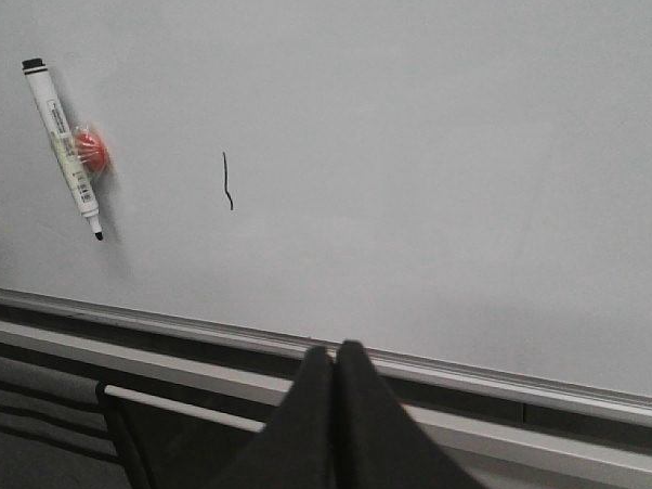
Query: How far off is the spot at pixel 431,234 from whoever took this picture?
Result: 32.2 cm
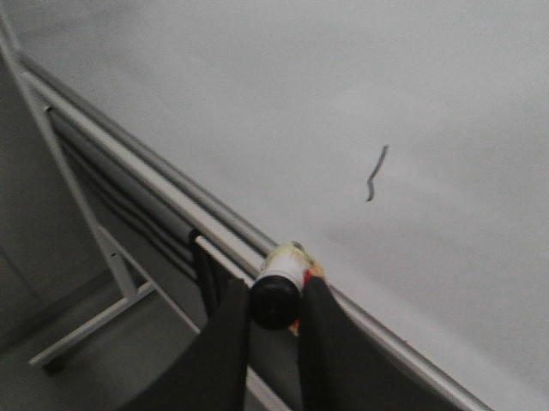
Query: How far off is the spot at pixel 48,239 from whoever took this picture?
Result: 104.9 cm
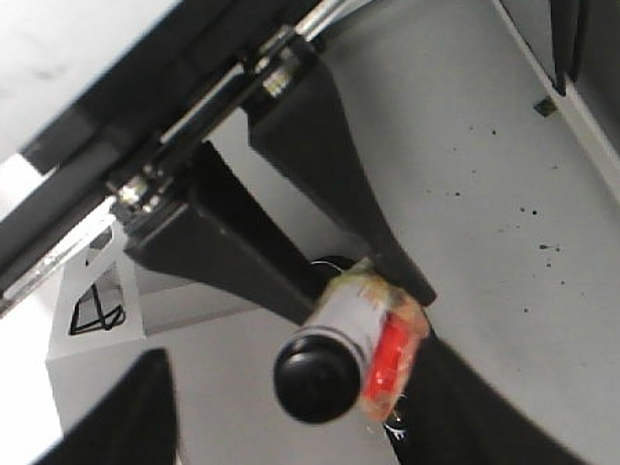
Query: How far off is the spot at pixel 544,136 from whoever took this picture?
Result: 110.4 cm
